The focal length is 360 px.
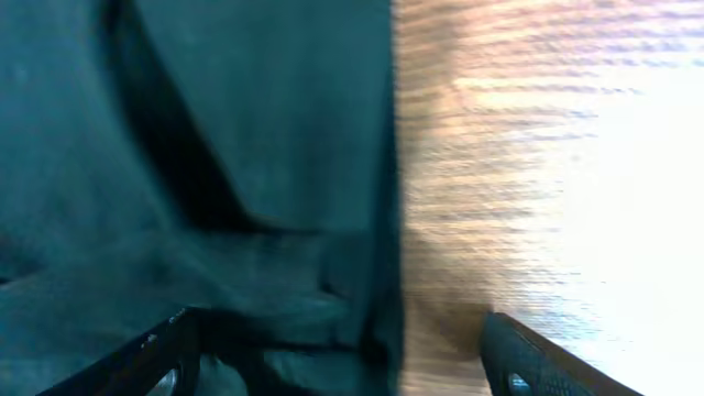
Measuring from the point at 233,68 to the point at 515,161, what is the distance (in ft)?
0.28

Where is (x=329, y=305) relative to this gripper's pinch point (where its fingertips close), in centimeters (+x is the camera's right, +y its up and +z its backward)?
(-0.6, 0.2, -1.5)

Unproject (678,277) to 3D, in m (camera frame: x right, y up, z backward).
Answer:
(0.080, -0.020, -0.086)

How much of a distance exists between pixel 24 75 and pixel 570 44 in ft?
0.58

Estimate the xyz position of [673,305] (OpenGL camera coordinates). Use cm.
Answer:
(8.0, -2.7, -8.7)

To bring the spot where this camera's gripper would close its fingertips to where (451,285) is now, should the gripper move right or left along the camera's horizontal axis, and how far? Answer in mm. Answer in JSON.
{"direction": "right", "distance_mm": 29}

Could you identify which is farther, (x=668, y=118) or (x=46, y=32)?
(x=46, y=32)

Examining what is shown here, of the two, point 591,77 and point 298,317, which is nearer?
point 591,77

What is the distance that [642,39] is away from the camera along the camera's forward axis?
8.2cm

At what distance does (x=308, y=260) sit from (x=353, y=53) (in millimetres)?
62

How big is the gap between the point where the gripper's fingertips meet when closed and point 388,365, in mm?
24

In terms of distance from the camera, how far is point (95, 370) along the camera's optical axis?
0.06 metres

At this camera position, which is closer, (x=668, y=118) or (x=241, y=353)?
(x=668, y=118)

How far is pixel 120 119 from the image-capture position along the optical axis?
122mm

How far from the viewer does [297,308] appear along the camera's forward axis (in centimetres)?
11.2

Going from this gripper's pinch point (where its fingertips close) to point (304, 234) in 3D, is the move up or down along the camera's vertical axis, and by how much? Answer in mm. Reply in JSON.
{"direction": "up", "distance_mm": 23}

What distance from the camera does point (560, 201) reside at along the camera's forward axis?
3.56 inches

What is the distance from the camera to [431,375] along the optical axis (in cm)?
10.5

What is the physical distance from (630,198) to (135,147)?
5.82 inches

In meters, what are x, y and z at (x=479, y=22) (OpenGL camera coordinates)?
(0.033, 0.044, -0.090)

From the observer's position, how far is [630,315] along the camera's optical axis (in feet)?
0.29

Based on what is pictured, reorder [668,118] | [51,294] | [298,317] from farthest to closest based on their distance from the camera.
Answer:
[51,294]
[298,317]
[668,118]

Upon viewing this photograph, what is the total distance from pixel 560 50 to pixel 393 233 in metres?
0.06

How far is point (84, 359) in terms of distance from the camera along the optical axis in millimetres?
134

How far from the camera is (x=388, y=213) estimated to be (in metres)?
0.10

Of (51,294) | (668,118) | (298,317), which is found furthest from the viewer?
(51,294)

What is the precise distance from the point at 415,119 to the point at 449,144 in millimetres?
11
